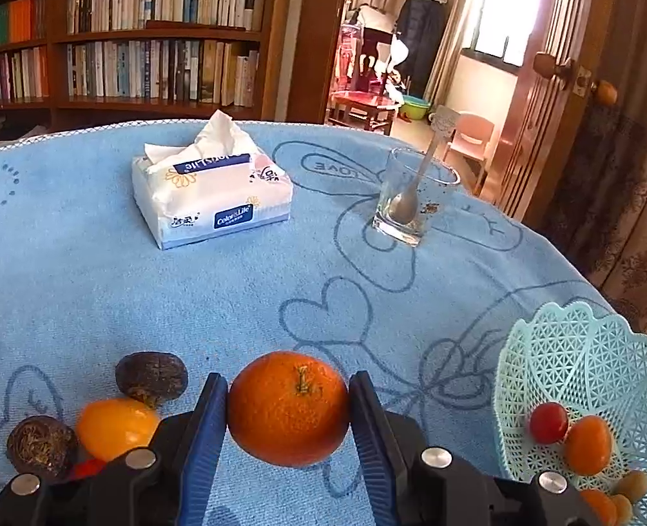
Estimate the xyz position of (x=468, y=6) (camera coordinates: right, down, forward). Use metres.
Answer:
(1.662, -2.823, 3.507)

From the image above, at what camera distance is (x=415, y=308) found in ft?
1.011

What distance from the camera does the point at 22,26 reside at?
3.337 ft

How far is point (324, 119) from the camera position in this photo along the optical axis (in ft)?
4.660

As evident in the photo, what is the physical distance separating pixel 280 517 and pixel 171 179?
254 mm

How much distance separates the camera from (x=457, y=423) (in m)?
0.231

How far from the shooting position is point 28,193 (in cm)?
31.2

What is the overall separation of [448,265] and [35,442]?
349 millimetres

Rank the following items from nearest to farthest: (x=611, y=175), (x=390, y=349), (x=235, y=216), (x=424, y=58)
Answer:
(x=390, y=349)
(x=235, y=216)
(x=611, y=175)
(x=424, y=58)

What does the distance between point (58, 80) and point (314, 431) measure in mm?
1593

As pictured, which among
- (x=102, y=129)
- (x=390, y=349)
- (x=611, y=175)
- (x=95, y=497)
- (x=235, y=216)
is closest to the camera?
(x=95, y=497)

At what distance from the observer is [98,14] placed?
39.80 inches

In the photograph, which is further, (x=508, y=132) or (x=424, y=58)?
(x=424, y=58)

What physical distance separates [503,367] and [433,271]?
0.463 ft

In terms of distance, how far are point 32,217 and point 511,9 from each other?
4.101 m

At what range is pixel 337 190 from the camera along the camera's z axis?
17.03 inches

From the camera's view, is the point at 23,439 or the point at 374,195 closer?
the point at 23,439

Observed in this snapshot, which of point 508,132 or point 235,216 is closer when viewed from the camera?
point 235,216

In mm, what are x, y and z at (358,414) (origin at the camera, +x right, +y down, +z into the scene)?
(10, 41, 101)

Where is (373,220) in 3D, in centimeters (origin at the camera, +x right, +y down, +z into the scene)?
(5.1, -4.4, 40.4)

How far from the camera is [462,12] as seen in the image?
358.6 centimetres

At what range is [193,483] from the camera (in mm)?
71

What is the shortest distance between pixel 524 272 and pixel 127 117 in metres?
1.374
